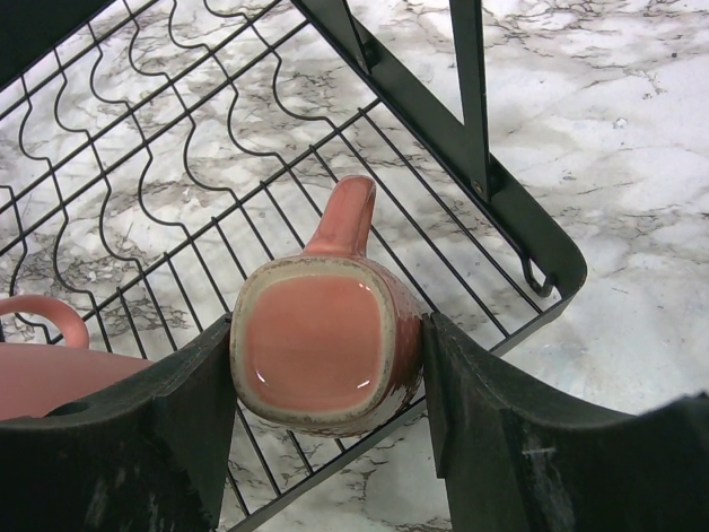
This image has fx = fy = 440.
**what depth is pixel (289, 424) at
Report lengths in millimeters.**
Approximately 115 mm.

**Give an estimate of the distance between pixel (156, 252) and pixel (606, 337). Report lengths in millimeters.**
Close to 268 mm.

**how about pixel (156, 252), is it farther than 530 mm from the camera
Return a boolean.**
false

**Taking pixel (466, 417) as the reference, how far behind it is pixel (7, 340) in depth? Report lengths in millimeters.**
Around 202 mm, I think.

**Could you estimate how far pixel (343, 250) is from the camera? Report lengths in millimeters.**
Somewhere near 134 mm.

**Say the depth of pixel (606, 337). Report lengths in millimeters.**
Depth: 203 mm.

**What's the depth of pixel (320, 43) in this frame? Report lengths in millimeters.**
315 mm, roughly.

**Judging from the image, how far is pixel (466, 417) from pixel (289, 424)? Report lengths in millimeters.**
~45 mm

